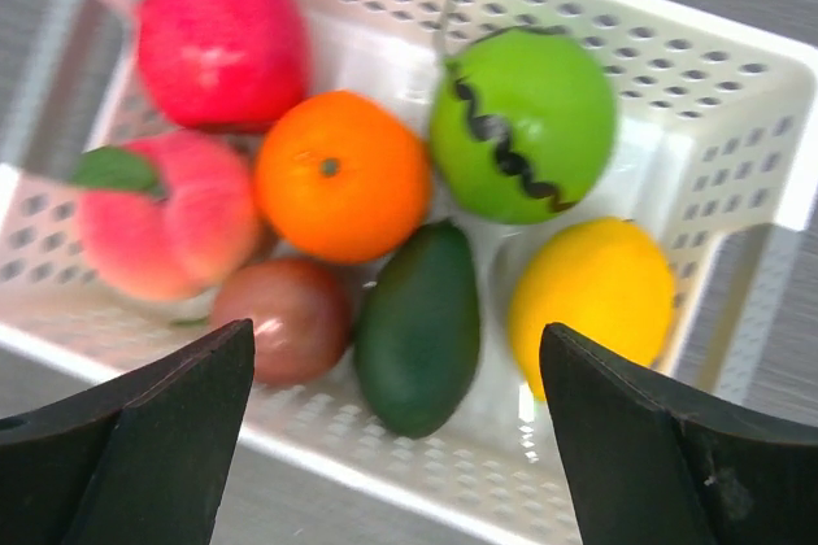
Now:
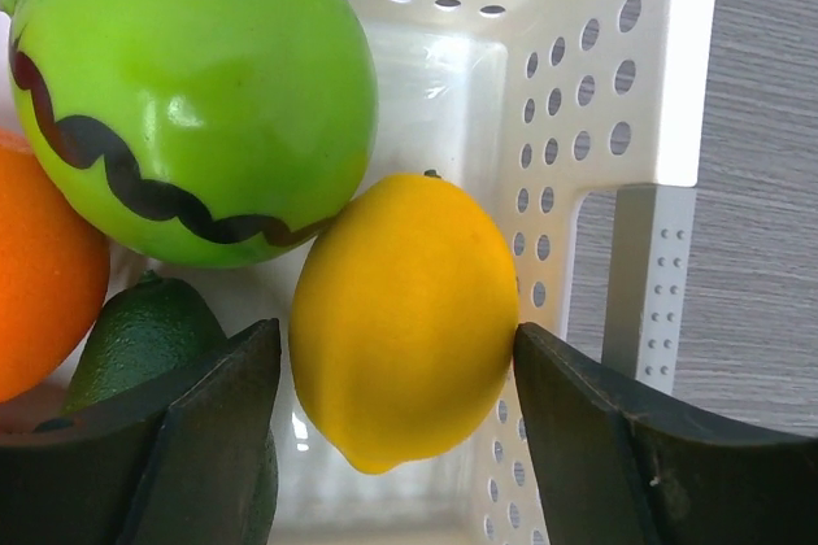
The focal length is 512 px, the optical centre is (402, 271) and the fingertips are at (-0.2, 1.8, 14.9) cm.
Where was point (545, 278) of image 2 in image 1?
[686, 288]
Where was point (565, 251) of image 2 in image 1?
[704, 269]
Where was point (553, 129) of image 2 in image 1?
[714, 194]
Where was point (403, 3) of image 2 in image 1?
[628, 99]
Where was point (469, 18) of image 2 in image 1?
[671, 117]
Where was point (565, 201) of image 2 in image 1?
[712, 238]
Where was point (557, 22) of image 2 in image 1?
[732, 128]
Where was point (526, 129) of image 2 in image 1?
[695, 194]
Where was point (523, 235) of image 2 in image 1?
[677, 263]
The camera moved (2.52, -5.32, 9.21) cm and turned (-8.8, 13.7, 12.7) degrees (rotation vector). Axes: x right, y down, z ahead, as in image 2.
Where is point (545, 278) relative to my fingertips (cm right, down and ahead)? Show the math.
In image 1: (686, 288)
Lens distortion: small
With the camera's turn undone = (686, 288) rotated by (8.8, -13.7, -12.7) degrees = (535, 166)
Disparity in y = 166 − 278 = -112 px
Pixels from centre = 166 − 271 = -105 px
Depth = (focal length × move down − pixels from centre × move ahead) / disparity = (512 × (-5.32) − (-105) × 9.21) / (-112) = (-2723.84 − (-967.05)) / (-112) = -1756.79 / (-112) = 15.7 cm
Right of the camera = (x − centre x) × depth / focal length = (545 − 402) × 15.7 / 512 = 4.4 cm
Down from the camera = (y − centre y) × depth / focal length = (278 − 271) × 15.7 / 512 = 0.2 cm
Offset = (right, down, depth) − fingertips = (4.4, 0.2, 15.7) − (-0.2, 1.8, 14.9) = (4.6, -1.6, 0.8) cm
Would closing now pinch that exact spot? no
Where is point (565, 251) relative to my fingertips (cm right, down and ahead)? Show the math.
In image 1: (704, 269)
Lens distortion: small
With the camera's turn undone = (704, 269) rotated by (8.8, -13.7, -12.7) degrees = (547, 146)
Disparity in y = 146 − 251 = -105 px
Pixels from centre = 146 − 271 = -125 px
Depth = (focal length × move down − pixels from centre × move ahead) / disparity = (512 × (-5.32) − (-125) × 9.21) / (-105) = (-2723.84 − (-1151.25)) / (-105) = -1572.59 / (-105) = 15.0 cm
Right of the camera = (x − centre x) × depth / focal length = (565 − 402) × 15.0 / 512 = 4.8 cm
Down from the camera = (y − centre y) × depth / focal length = (251 − 271) × 15.0 / 512 = -0.6 cm
Offset = (right, down, depth) − fingertips = (4.8, -0.6, 15.0) − (-0.2, 1.8, 14.9) = (5.0, -2.4, 0.1) cm
Would closing now pinch that exact spot? no
